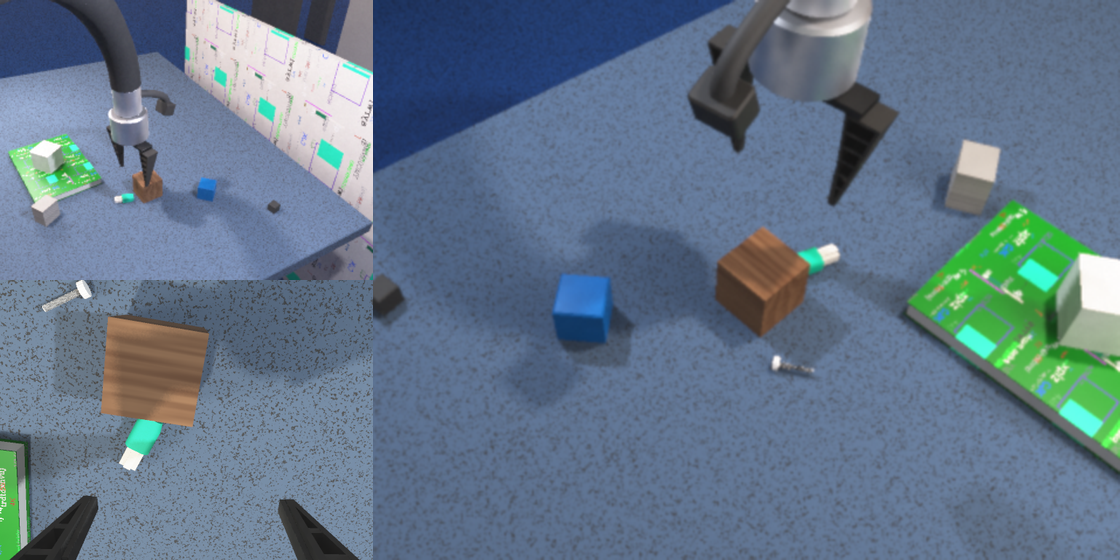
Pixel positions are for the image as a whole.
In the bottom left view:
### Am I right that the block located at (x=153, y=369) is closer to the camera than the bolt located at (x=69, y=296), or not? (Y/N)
Y

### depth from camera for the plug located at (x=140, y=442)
Roughly 19.9 cm.

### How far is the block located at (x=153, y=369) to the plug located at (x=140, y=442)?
Straight line: 6.3 cm.

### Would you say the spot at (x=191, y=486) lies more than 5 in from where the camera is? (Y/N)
Y

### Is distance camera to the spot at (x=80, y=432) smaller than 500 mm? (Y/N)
Y

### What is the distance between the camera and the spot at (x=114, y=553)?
Roughly 24.7 cm from the viewpoint.

